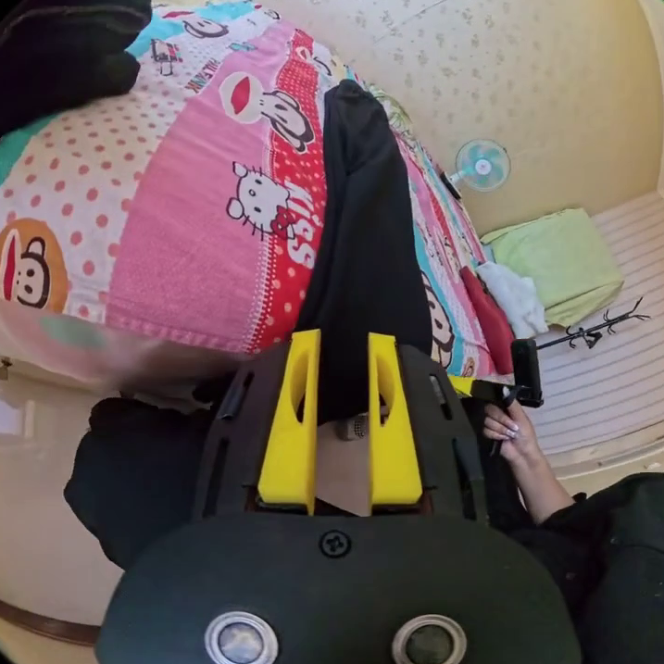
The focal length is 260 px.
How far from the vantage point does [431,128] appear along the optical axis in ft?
4.26

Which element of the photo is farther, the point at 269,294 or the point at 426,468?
the point at 269,294

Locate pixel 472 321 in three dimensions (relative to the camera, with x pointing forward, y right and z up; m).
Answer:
(0.642, 0.379, 0.029)

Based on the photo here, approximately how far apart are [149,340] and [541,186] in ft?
8.43

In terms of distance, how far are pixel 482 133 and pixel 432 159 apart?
40.1 cm

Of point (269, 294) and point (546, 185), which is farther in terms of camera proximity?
point (546, 185)

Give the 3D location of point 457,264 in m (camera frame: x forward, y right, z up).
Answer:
(0.780, 0.411, 0.224)

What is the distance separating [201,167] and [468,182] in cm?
177.4

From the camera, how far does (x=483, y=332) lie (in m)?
0.71

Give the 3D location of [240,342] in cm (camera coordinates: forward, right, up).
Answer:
(21.9, -7.9, -0.9)

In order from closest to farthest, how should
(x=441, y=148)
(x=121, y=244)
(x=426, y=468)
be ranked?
(x=426, y=468) → (x=121, y=244) → (x=441, y=148)

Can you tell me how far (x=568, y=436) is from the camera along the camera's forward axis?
1.62 m

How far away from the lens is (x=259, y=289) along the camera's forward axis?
0.22 metres

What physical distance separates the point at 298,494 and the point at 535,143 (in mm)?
2302

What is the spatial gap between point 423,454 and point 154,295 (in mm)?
191

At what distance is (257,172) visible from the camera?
0.799 ft

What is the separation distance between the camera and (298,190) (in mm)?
281

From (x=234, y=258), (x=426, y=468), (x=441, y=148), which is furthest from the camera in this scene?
(x=441, y=148)

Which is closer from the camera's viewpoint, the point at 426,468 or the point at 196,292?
the point at 426,468

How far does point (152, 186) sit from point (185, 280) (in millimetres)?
82

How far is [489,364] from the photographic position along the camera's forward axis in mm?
659

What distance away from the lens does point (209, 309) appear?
19.2cm

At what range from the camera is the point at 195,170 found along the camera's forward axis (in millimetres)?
189
